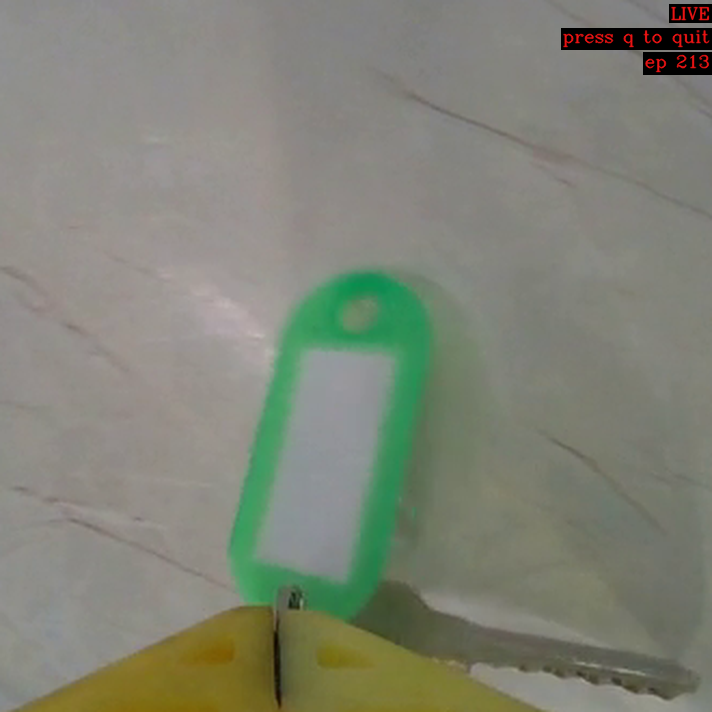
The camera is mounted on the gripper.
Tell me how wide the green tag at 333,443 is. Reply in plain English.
21 mm or so.

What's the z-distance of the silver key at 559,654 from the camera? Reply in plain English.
About 113 mm from the camera.

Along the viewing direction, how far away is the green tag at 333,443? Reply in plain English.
It's 112 mm away.

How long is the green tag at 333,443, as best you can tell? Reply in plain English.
Somewhere around 44 mm.

